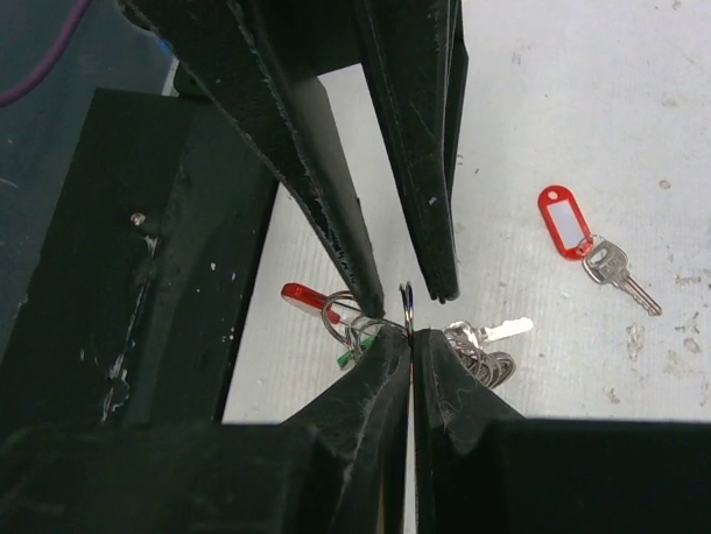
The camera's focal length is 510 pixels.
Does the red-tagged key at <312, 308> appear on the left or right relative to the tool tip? left
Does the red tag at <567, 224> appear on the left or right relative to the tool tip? right
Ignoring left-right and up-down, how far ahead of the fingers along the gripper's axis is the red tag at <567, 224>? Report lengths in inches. 5.5 inches
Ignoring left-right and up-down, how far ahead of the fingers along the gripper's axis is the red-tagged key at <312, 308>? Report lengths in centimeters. 9.5 centimeters
